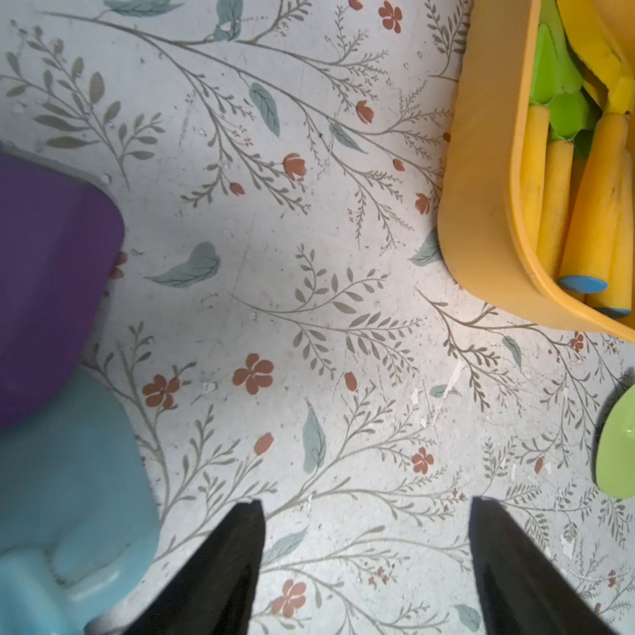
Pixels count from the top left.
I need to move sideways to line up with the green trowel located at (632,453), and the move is 22.3 cm to the right.
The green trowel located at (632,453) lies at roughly 29.2 cm from the camera.
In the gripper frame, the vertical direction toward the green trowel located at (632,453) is down.
